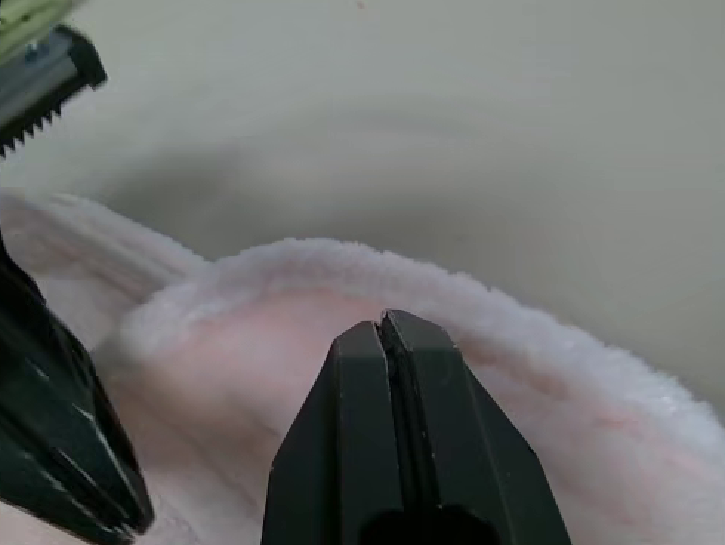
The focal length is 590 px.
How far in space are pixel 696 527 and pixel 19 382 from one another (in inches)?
3.99

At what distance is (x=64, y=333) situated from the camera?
0.094 metres

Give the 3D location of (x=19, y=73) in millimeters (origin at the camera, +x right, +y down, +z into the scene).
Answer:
(-65, -38, 109)

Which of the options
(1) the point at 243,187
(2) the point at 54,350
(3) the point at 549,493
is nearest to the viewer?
(3) the point at 549,493

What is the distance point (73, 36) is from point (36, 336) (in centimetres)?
5.9

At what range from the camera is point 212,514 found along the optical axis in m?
0.098

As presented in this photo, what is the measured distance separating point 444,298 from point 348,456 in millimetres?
52

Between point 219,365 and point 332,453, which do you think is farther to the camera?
point 219,365

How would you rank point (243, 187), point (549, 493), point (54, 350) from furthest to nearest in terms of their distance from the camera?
point (243, 187) > point (54, 350) > point (549, 493)

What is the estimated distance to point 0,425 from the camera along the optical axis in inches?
3.38

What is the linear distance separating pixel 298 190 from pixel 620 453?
15.0 cm

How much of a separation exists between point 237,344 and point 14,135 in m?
0.059

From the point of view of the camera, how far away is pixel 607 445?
0.284 ft

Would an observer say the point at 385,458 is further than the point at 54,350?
No

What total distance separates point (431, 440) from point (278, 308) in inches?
2.11

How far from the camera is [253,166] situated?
23.1 cm

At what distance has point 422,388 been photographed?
70 mm

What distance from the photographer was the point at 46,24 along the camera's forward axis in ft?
1.543

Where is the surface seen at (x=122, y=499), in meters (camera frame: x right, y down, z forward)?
(-0.035, 0.033, 0.081)

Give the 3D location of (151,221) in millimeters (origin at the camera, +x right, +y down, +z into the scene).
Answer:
(-82, -20, 224)

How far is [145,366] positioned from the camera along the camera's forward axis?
0.108m

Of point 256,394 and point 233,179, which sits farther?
point 233,179

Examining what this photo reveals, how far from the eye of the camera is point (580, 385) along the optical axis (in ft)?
0.301
